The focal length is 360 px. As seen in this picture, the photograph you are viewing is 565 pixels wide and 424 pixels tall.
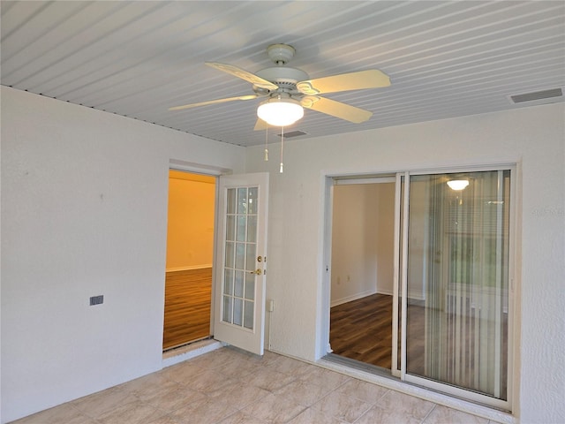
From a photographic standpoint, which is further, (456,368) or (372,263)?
(372,263)

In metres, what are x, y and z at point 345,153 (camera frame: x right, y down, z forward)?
(0.69, -0.64, 3.89)

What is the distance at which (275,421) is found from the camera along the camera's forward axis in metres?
2.83

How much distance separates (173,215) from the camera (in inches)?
374

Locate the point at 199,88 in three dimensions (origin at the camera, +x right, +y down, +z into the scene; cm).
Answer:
(-61, -91, 265)

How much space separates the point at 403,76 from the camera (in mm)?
2357

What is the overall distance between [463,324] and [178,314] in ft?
13.6

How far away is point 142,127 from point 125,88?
3.08 ft

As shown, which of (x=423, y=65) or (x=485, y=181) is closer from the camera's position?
(x=423, y=65)

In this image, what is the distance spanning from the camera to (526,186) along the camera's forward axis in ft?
9.32

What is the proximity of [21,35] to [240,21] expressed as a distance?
1.25 meters

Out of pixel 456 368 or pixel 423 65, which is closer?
pixel 423 65

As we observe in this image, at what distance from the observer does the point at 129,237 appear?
352 centimetres

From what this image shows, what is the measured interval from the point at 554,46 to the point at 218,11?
176cm

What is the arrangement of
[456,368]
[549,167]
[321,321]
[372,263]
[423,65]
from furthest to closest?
[372,263] → [321,321] → [456,368] → [549,167] → [423,65]

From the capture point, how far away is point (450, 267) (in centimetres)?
337

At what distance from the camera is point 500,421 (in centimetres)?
287

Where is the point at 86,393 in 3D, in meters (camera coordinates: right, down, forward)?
(-1.74, 1.61, 3.16)

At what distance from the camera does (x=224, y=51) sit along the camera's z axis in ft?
6.67

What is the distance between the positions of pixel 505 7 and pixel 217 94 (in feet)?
6.23

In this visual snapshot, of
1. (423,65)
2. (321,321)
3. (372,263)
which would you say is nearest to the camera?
(423,65)

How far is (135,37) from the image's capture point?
1.92 meters

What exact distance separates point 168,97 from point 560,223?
319cm
